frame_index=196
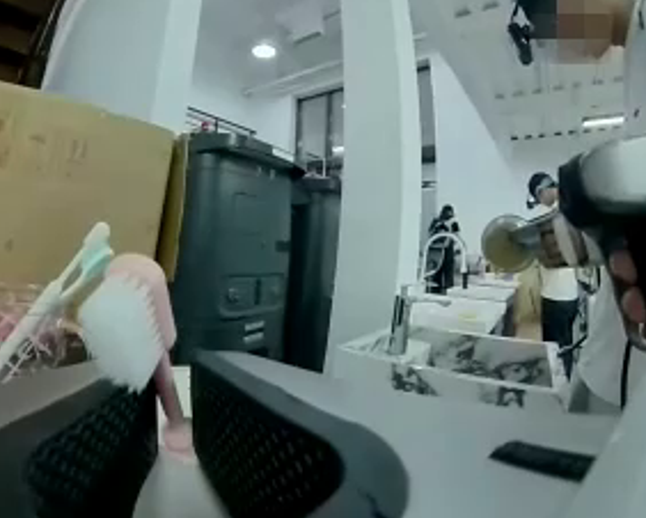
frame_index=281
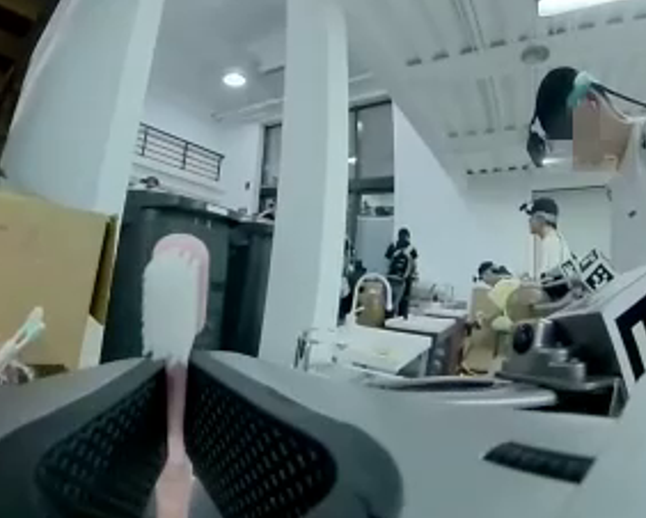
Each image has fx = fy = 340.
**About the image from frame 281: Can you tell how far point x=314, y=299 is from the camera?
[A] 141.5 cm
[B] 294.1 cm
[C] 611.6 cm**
[A]

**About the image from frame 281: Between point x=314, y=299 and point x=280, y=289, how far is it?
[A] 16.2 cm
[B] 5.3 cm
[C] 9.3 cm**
[A]

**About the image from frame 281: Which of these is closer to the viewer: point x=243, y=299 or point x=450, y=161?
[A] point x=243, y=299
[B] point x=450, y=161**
[A]

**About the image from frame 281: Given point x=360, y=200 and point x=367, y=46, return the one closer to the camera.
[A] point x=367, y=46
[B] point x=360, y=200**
[A]

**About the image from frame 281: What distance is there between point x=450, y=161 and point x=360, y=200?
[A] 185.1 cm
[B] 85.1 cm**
[A]

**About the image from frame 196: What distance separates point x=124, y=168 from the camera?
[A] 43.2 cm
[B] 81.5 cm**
[A]

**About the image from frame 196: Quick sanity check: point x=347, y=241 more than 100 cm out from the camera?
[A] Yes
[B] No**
[A]

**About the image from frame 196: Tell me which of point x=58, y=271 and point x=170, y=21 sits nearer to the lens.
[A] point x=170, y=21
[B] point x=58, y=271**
[B]

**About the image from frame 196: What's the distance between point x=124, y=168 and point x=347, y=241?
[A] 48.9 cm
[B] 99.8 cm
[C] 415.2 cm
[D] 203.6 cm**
[B]

